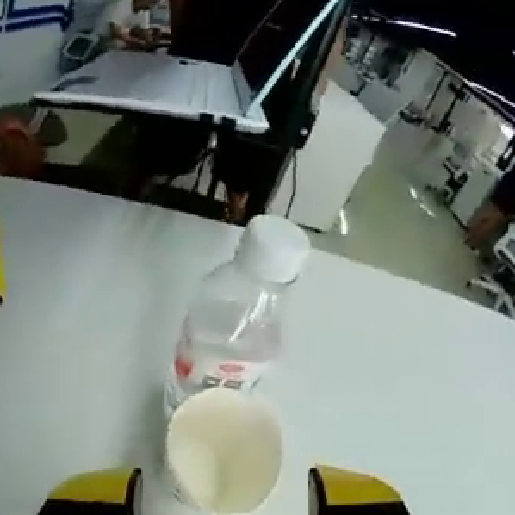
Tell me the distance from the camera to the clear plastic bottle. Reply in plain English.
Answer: The depth of the clear plastic bottle is 0.184m.
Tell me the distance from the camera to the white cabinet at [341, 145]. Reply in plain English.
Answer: The white cabinet at [341, 145] appears at a camera distance of 1.636m.
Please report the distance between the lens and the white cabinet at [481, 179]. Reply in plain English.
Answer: Looking through the camera, the white cabinet at [481, 179] is about 2.946m away.
